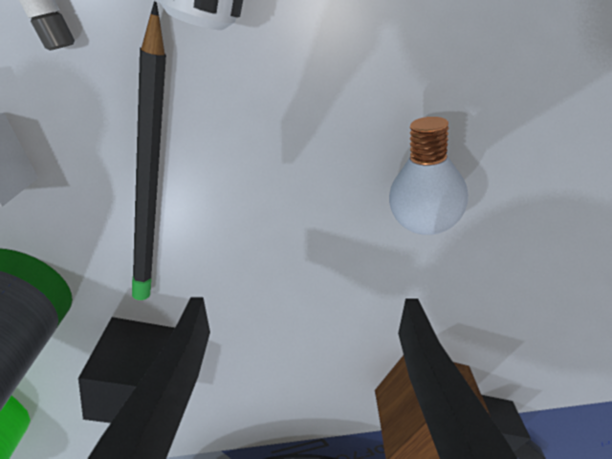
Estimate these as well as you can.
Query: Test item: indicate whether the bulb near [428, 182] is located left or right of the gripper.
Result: Right
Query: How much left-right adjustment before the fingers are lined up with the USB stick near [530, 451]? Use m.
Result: 0.175 m to the right
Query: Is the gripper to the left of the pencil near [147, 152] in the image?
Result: No
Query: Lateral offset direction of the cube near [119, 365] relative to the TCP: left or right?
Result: Left
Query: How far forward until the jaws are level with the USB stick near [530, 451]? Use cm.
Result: 5.4 cm
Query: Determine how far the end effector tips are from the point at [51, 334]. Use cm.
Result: 14.8 cm
